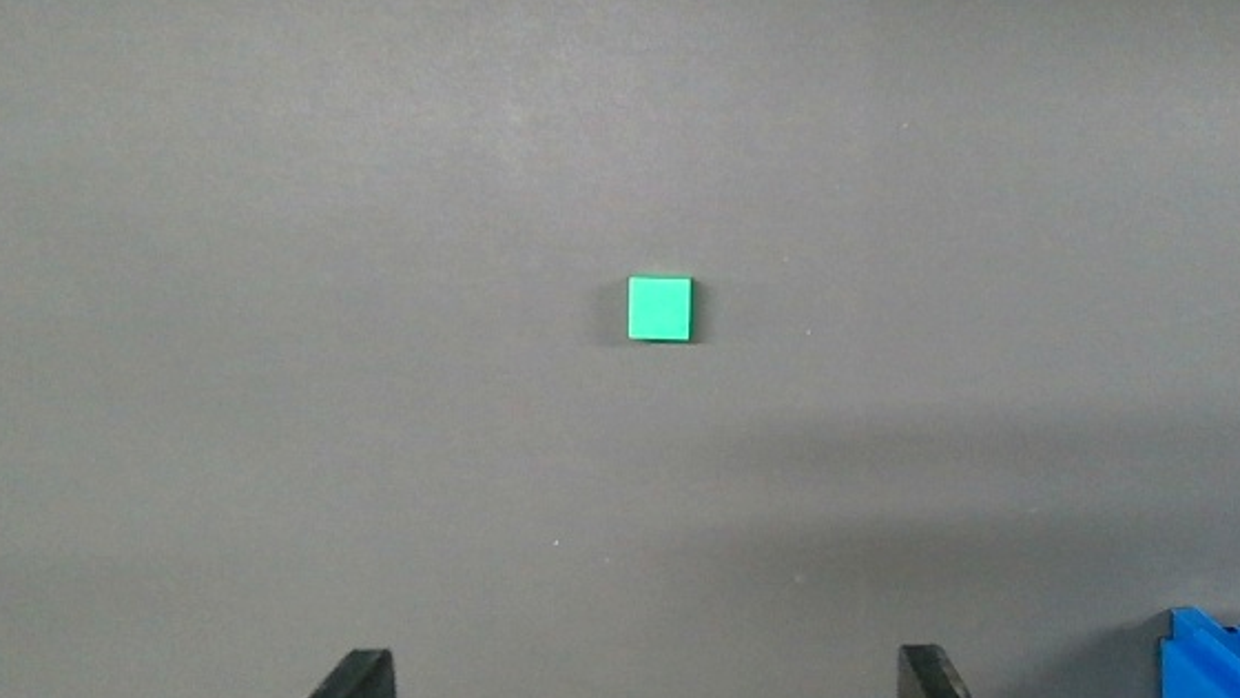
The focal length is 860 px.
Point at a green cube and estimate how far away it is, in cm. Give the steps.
Pixel: (660, 302)
Endpoints: (629, 309), (691, 309)
Size in the image = 691 - 629 = 62 px
Physical size ~ 3.6 cm
Distance = focal length * physical size / size in the image = 860 * 3.6 / 62 = 49.9 cm
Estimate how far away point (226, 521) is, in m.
0.56
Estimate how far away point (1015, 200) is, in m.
0.52
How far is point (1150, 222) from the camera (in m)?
0.52
